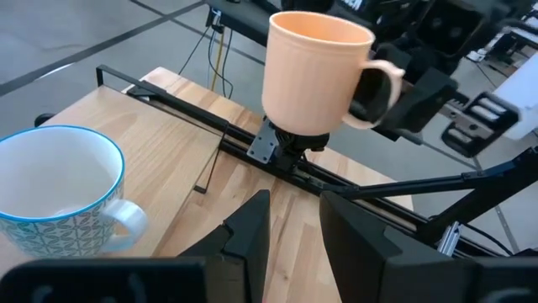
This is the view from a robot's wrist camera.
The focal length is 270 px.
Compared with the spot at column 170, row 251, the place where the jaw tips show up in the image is higher.
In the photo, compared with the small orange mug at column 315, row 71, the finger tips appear lower.
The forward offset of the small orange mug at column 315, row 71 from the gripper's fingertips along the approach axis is 0.117 metres.
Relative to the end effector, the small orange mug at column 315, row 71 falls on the right.
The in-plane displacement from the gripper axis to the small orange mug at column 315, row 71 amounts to 0.023 metres right and 0.044 metres up.
